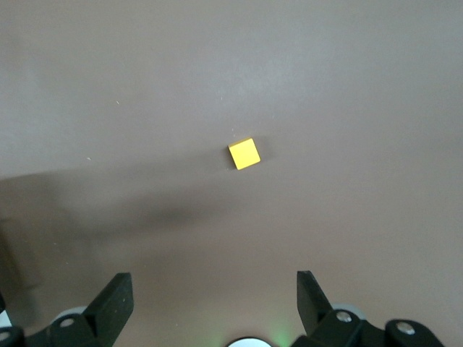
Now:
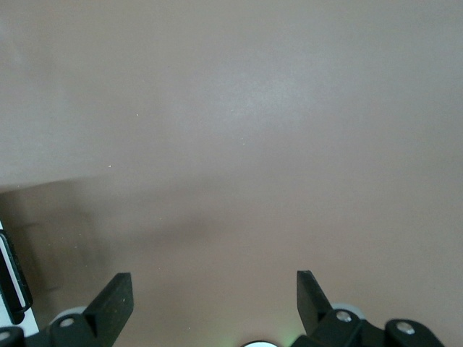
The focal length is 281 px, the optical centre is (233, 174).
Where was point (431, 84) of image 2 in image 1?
[437, 72]
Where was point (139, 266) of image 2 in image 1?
[124, 263]
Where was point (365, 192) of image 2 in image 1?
[362, 187]
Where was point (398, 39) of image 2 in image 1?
[404, 21]
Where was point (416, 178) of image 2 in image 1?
[415, 173]
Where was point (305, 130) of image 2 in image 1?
[301, 121]
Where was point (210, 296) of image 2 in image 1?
[198, 293]
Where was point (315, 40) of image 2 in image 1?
[314, 21]
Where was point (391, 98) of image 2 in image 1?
[394, 87]
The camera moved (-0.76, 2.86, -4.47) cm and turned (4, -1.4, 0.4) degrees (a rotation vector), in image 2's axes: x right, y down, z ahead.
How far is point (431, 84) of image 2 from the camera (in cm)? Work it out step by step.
Match in image 1: (437, 72)
Lens distortion: small
Without the rotation = (437, 72) rotated by (-4, 1.4, -0.4) degrees = (442, 91)
Parallax in x = 442 - 431 = 11 px
Pixels from centre = 442 - 233 = 209 px
Depth = (focal length × move right - pixels from centre × move ahead) / parallax = (281 × (-0.76) - 209 × (-4.47)) / 11 = (-213.56 - (-934.23)) / 11 = 720.67 / 11 = 65.5 cm
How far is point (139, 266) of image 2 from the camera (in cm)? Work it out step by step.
Match in image 1: (124, 263)
Lens distortion: small
Without the rotation = (124, 263) rotated by (-4, 1.4, -0.4) degrees = (130, 285)
Parallax in y = 285 - 266 = 19 px
Pixels from centre = 285 - 174 = 111 px
Depth = (focal length × move down - pixels from centre × move ahead) / parallax = (281 × 2.86 - 111 × (-4.47)) / 19 = (803.66 - (-496.17)) / 19 = 1299.83 / 19 = 68.4 cm
